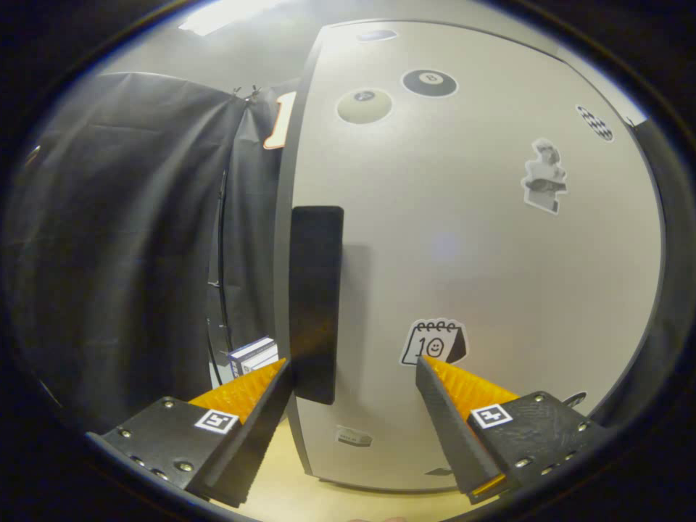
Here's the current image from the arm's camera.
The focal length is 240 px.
the spot at pixel (x=253, y=405)-to-spot at pixel (x=507, y=192) depth gap: 26 millimeters
the spot at pixel (x=449, y=257) depth value: 123 millimeters
the spot at pixel (x=252, y=388) depth: 97 millimeters
deeper object, the spot at pixel (x=251, y=395) vs the spot at pixel (x=215, y=423): the spot at pixel (x=251, y=395)
the spot at pixel (x=444, y=434) z-depth: 73 millimeters
